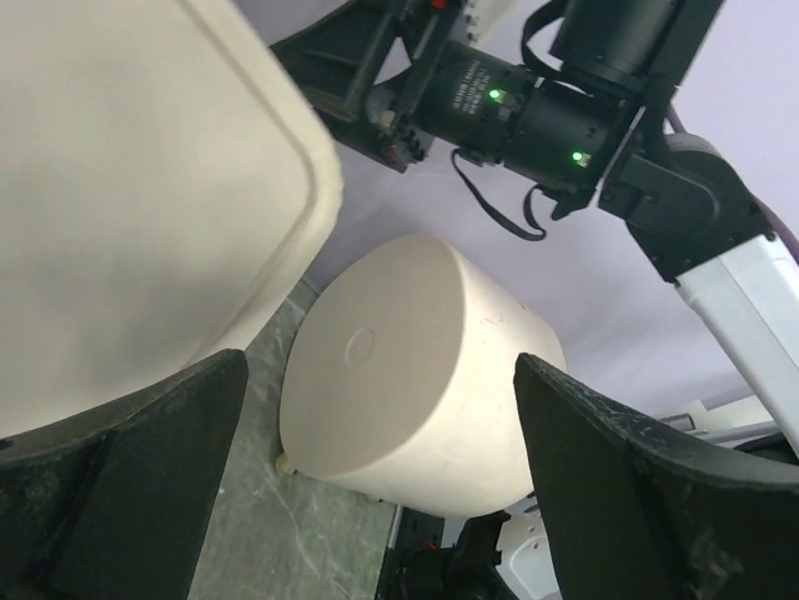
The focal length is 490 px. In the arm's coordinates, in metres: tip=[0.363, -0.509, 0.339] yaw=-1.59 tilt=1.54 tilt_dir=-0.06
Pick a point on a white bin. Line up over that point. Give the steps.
White bin: at (397, 406)
Where the gripper would land: (45, 526)
Gap right in the picture ≈ 0.154 m
Gap up in the picture ≈ 0.088 m
Picture right, in the arm's axes = (cos(yaw), sin(yaw)) = (cos(-1.59), sin(-1.59)) = (-0.019, -1.000)
Picture up, in the arm's axes = (-sin(yaw), cos(yaw)) = (1.000, -0.019)
Move = gap right × picture right + gap up × picture up = 0.154 × (-0.019, -1.000) + 0.088 × (1.000, -0.019) = (0.085, -0.156) m
Target = tip + move = (0.363, -0.509) + (0.085, -0.156) = (0.448, -0.665) m
Distance to move = √(0.085² + (-0.156)²) = 0.178 m
Lined up before the move (within 0.02 m)? 0.178 ≥ 0.02, so no
